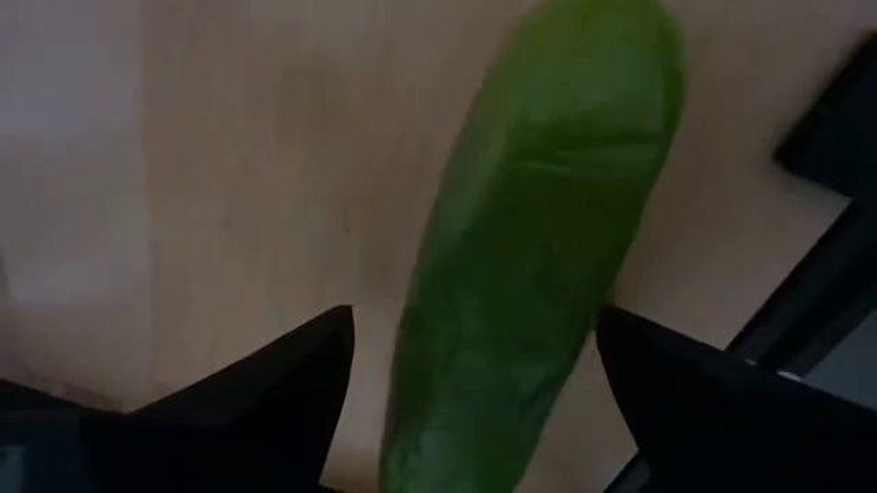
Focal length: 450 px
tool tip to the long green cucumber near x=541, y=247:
26 mm
